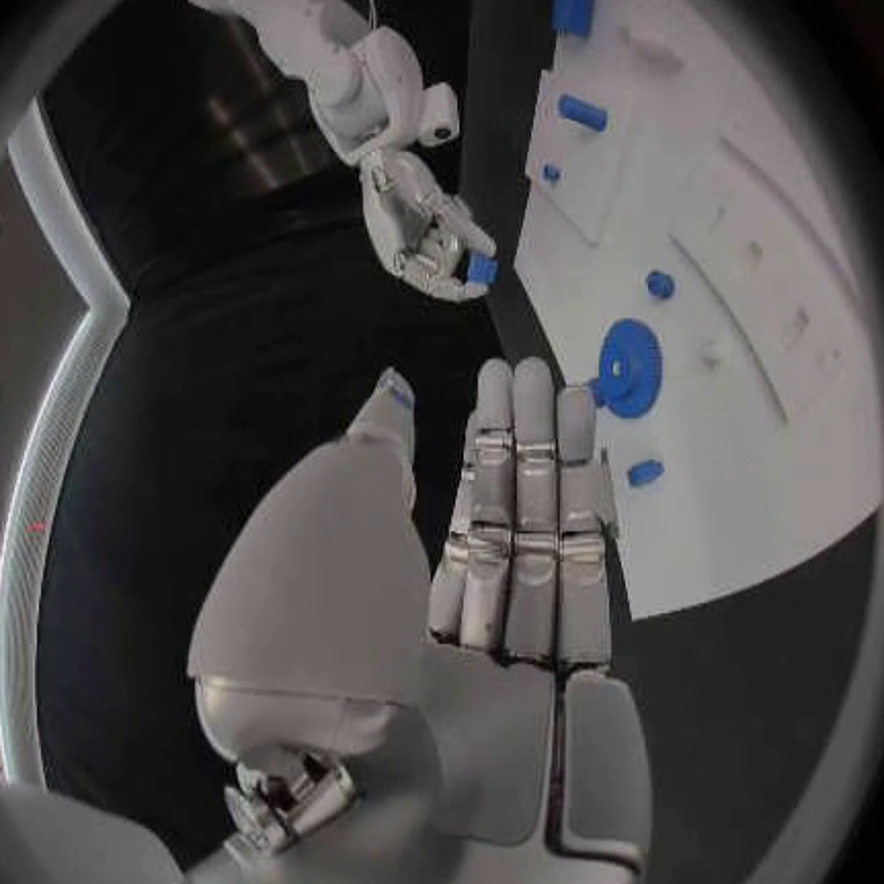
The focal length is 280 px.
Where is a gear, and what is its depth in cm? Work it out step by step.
Pixel: (630, 366)
Edge pixels: (629, 318), (629, 419)
Size in pixels = 419 − 318 = 101 px
True size ≈ 6.0 cm
Distance from the camera = focal length × true size ÷ size in pixels = 280 × 6.0 ÷ 101 = 16.6 cm
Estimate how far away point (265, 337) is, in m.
0.84
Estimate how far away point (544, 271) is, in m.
0.27
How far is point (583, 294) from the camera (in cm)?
21.1
